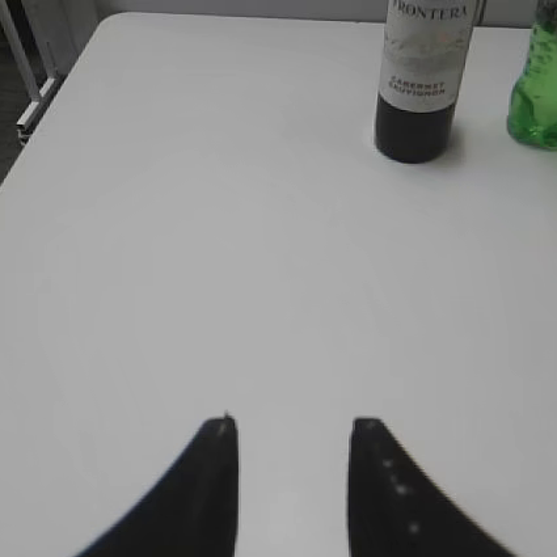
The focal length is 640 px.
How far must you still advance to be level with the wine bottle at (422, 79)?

0.376 metres

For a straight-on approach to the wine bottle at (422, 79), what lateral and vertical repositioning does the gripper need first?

0.095 metres right, then 0.056 metres up

